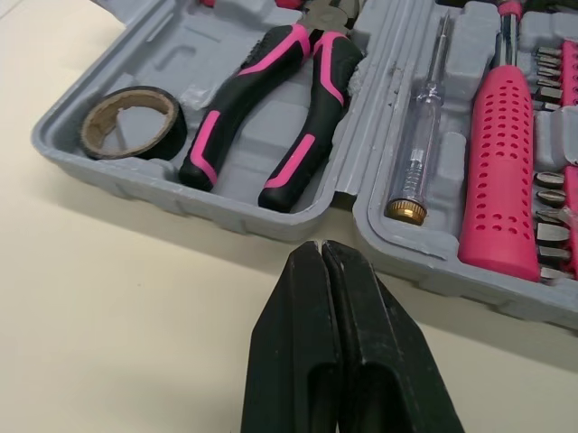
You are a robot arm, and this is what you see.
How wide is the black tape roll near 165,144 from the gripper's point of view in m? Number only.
0.042
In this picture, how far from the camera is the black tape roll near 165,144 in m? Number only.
0.143
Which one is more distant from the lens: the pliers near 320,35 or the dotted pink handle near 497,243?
pliers
